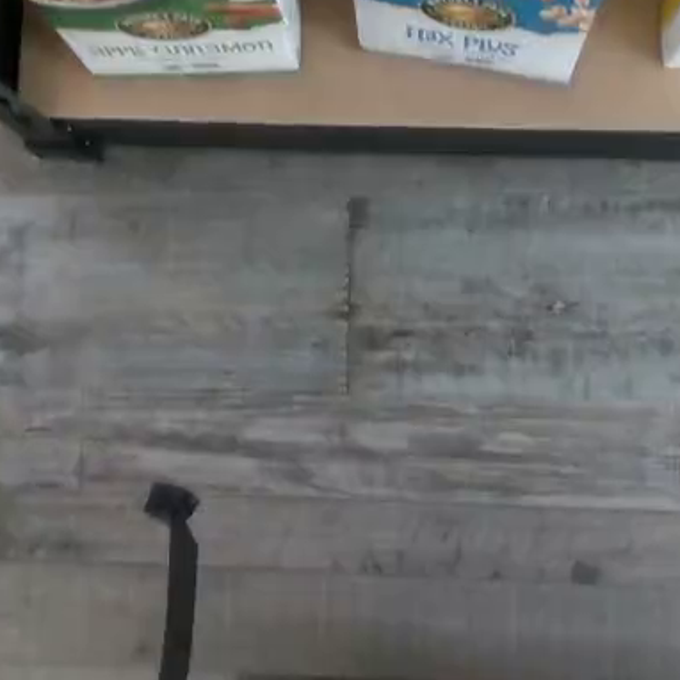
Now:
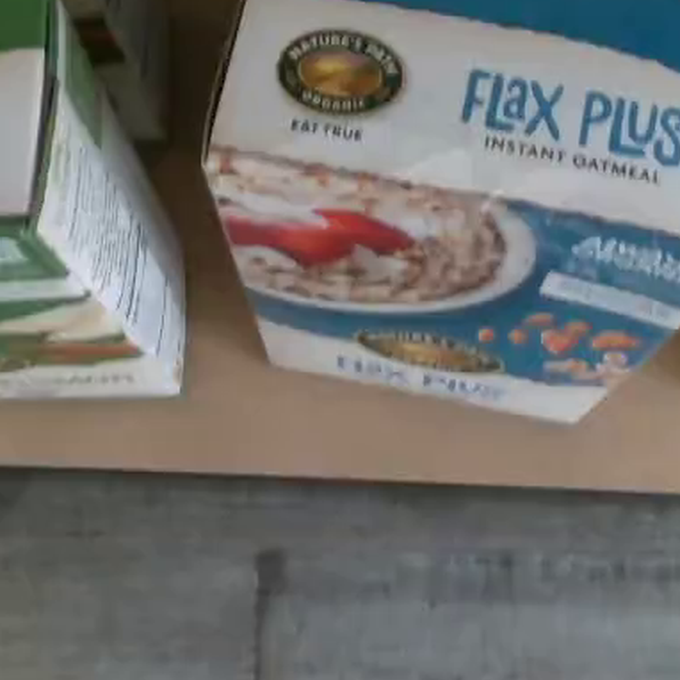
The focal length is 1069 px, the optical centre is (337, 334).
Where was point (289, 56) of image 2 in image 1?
out of view
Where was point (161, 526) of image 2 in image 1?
[281, 182]
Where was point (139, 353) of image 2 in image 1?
[280, 18]
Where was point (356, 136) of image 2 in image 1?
out of view
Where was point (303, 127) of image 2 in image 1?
out of view
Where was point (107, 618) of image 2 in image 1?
[246, 244]
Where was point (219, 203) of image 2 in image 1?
out of view
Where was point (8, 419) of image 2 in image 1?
[183, 89]
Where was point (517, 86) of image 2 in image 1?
out of view
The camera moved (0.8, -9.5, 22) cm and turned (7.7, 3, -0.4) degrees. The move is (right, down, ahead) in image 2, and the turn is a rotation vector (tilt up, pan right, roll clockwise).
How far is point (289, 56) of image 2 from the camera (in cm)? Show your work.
In image 1: out of view, so can't triangulate
Depth by eye ≈ 24.9 cm
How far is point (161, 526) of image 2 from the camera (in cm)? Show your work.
In image 1: (281, 182)
Lens distortion: small
With the camera's turn undone = (281, 182) rotated by (-7.7, -3, 0.4) degrees = (226, 326)
Shift in y = 326 - 526 = -200 px
Pixels from centre = 326 - 334 = -8 px
Depth = (focal length * move down - pixels from centre * move ahead) / shift = (1069 * (-9.5) - (-8) * 22) / (-200) = (-10155.5 - (-176)) / (-200) = -9979.5 / (-200) = 49.9 cm
